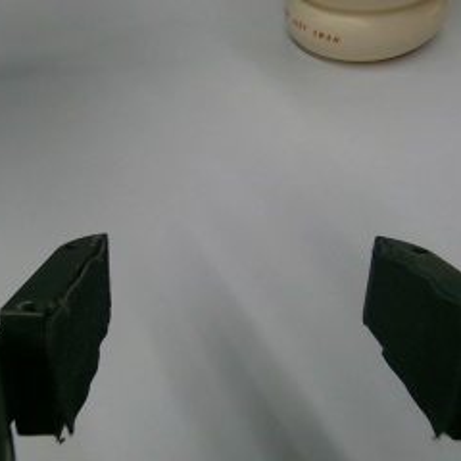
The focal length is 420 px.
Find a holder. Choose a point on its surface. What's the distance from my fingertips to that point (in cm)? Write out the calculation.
Where the fingertips would meet: at (230, 254), depth ≈ 11.2 cm
Holder: at (365, 29), depth ≈ 24.3 cm
Forward = object depth - fingertip depth = 24.3 - 11.2 = 13.1 cm
Right of the fingertips ≈ 9.0 cm
Down from the fingertips ≈ -12.4 cm
Distance = sqrt(forward^2 + right^2 + down^2) = sqrt(13.1^2 + 9.0^2 + (-12.4)^2) = 20.2 cm
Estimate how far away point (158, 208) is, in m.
0.222
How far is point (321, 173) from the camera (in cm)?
21.8
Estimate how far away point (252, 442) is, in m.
0.150
